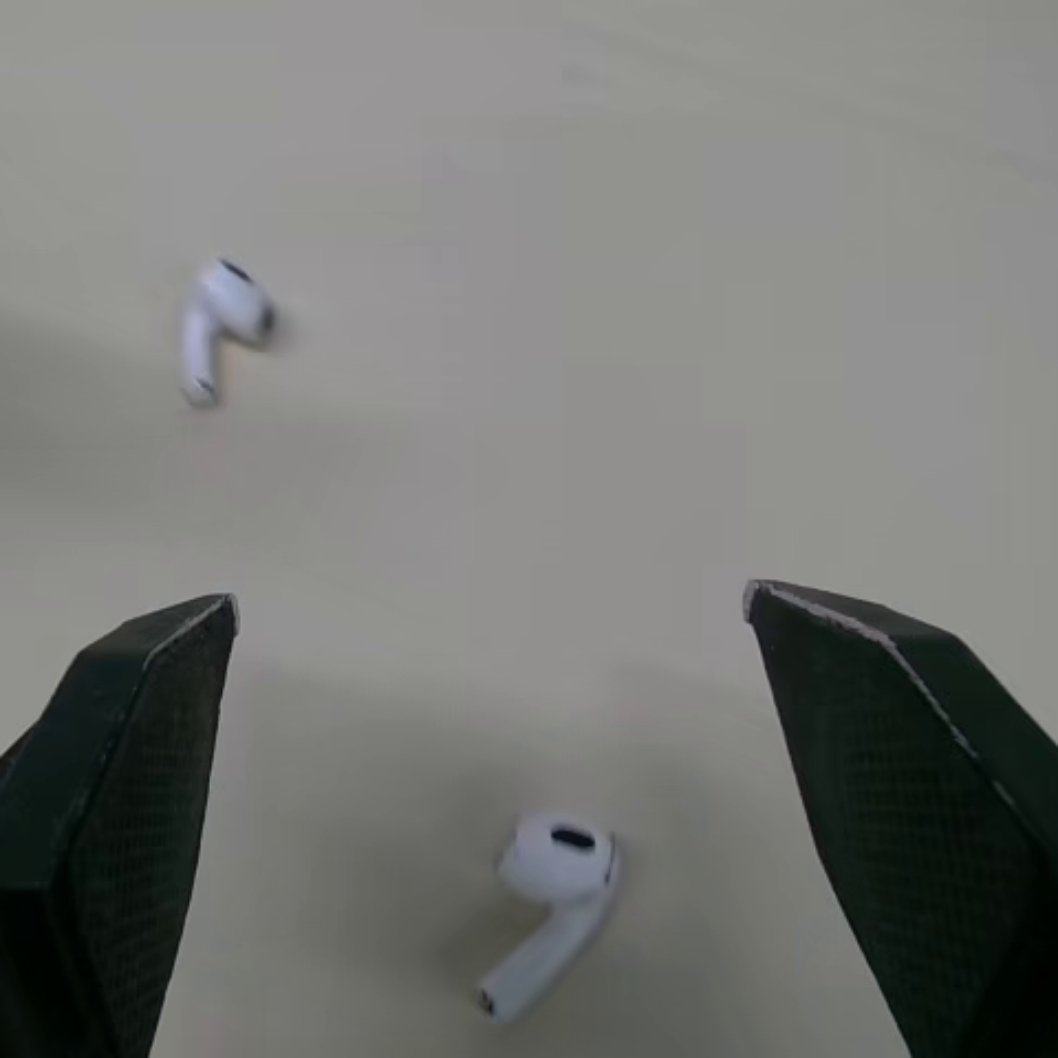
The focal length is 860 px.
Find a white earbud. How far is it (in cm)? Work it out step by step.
Position in the image: (560, 860)
Edge pixels: (510, 1018), (576, 821)
Size in pixels = √((576 - 510)² + (1018 - 821)²) = 208 px
True size ≈ 2.9 cm
Depth = focal length · true size / size in pixels = 860 · 2.9 / 208 = 12.0 cm
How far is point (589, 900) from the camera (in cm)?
12.8
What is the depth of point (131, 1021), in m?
0.068
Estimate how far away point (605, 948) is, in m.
0.124
